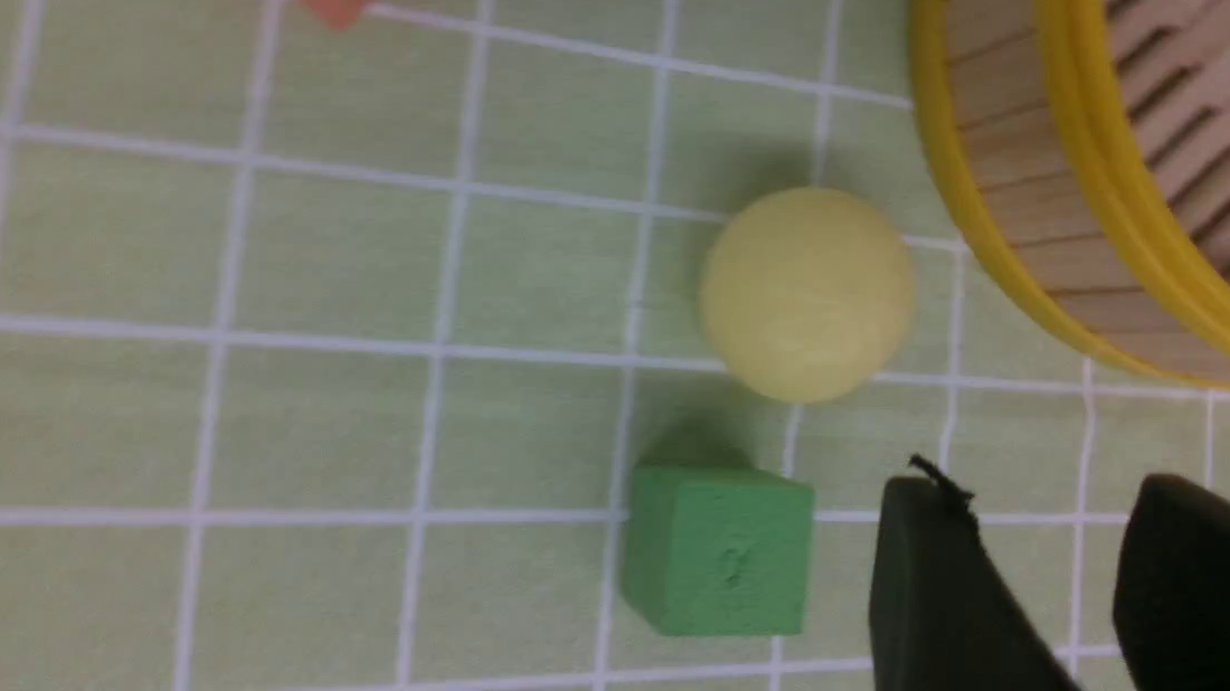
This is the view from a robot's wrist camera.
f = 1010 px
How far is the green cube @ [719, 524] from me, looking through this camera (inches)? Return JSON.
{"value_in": 9.1}
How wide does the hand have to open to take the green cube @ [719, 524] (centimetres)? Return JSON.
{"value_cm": 4.6}
